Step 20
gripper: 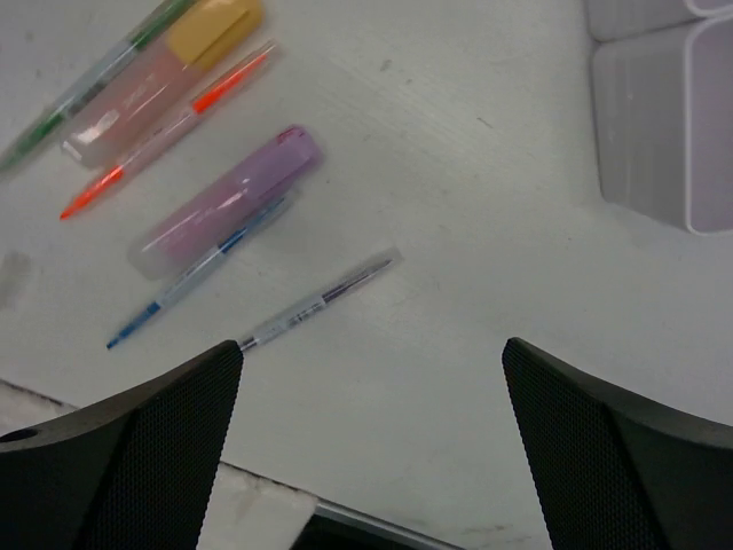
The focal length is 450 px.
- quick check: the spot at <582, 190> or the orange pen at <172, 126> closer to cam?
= orange pen at <172, 126>
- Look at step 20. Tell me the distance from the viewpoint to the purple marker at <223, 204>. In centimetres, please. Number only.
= 23.5
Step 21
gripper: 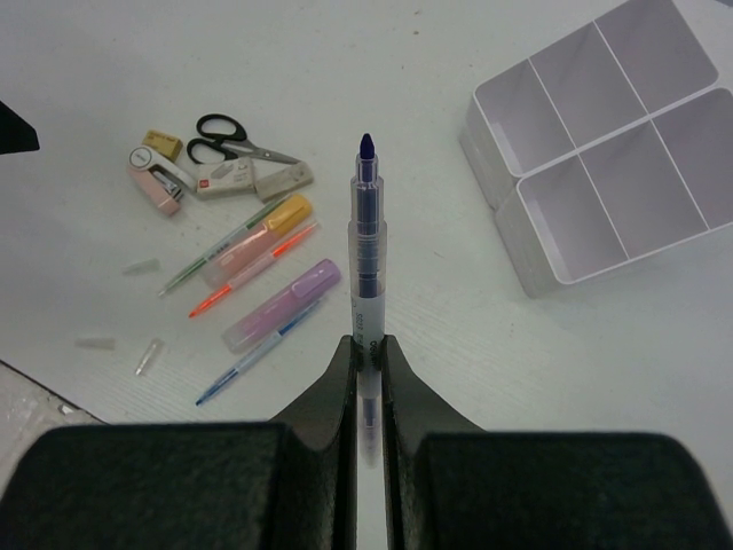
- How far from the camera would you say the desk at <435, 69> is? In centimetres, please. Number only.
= 47.7
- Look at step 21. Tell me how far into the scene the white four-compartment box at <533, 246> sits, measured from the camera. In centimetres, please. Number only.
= 37.1
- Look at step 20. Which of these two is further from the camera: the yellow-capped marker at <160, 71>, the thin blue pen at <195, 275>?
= thin blue pen
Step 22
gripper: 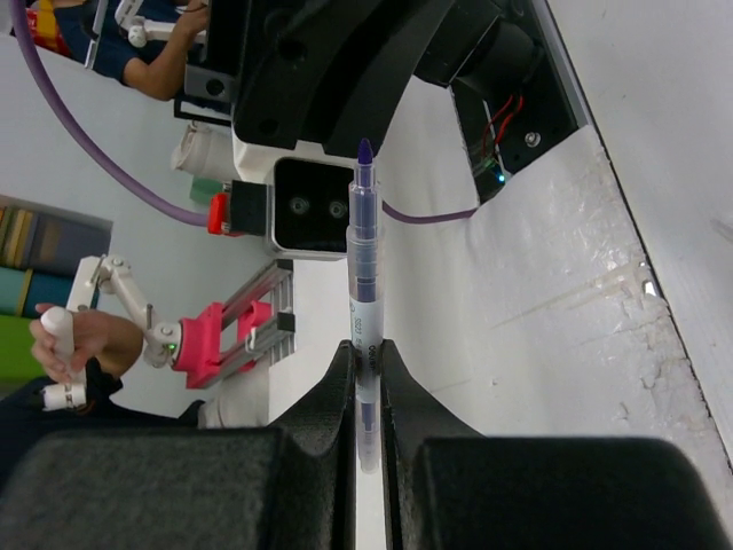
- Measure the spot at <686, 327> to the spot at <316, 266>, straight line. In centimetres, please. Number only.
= 50.3
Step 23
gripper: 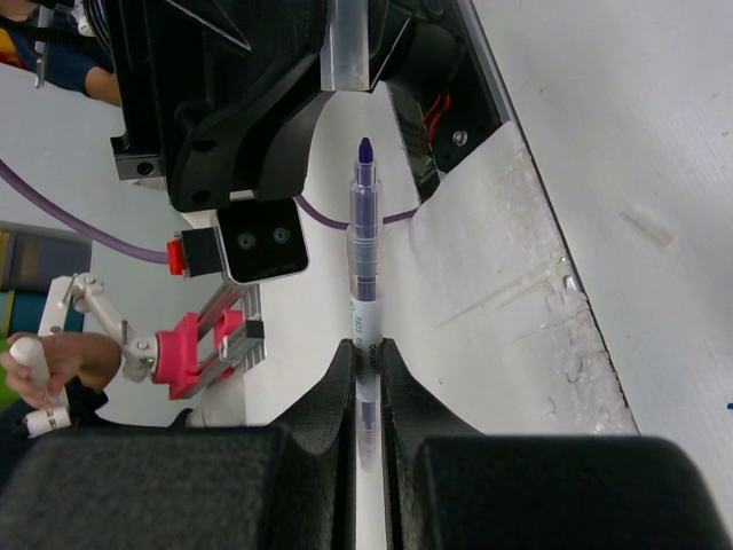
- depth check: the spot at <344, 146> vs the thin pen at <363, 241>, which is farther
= spot at <344, 146>
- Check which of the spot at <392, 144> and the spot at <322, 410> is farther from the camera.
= spot at <392, 144>
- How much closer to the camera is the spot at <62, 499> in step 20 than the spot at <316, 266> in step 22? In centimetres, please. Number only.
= 62.9
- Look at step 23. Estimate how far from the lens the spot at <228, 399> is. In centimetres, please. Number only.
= 85.3
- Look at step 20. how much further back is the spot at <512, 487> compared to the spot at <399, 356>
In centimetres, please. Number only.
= 5.4
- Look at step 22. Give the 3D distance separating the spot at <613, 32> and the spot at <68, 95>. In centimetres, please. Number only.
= 250.8
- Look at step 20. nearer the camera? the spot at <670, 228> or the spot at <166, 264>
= spot at <166, 264>
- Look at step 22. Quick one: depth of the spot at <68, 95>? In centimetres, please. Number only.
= 211.7
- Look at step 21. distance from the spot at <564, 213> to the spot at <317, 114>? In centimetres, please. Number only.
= 26.0
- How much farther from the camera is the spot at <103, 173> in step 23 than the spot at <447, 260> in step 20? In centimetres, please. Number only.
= 188.3
